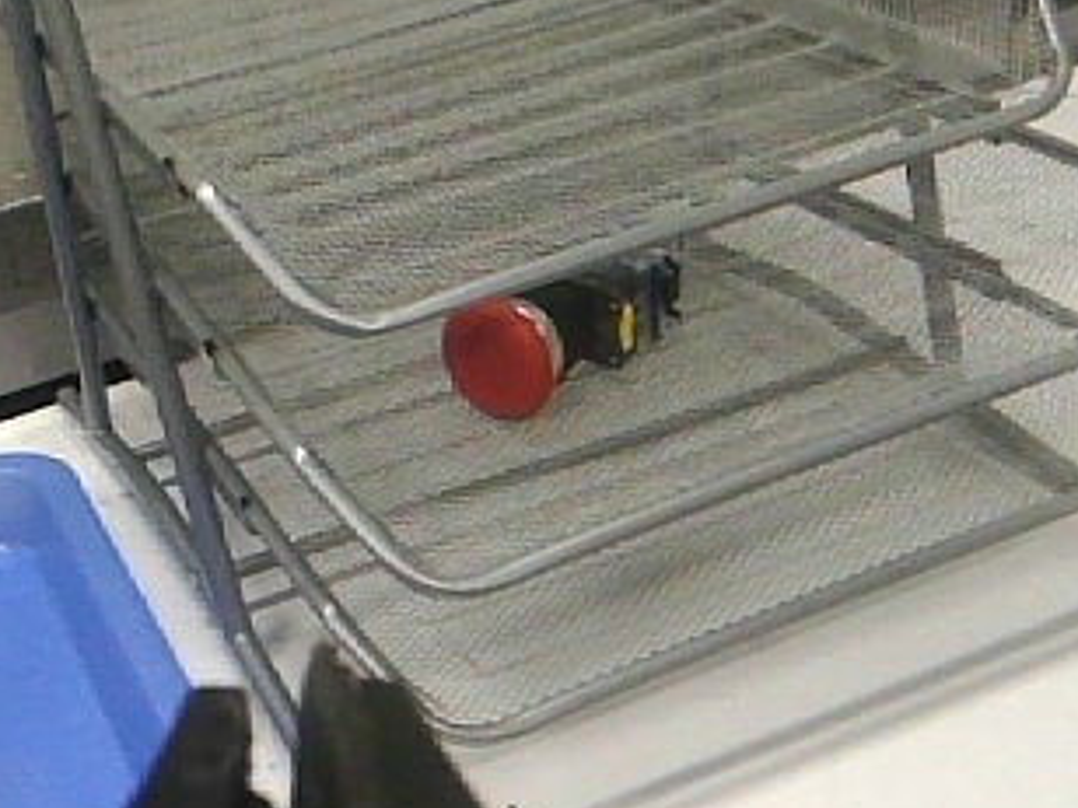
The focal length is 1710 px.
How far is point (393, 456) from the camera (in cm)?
64.7
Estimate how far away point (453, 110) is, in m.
0.56
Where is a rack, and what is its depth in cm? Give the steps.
Pixel: (390, 92)
Edges: (70, 321), (1057, 100)
Apparent size = sqrt((1057 - 70)**2 + (321 - 100)**2) = 1011 px
Real size ~ 35.5 cm
Depth = focal length * real size / apparent size = 1710 * 35.5 / 1011 = 60.0 cm
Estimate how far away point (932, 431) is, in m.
0.61
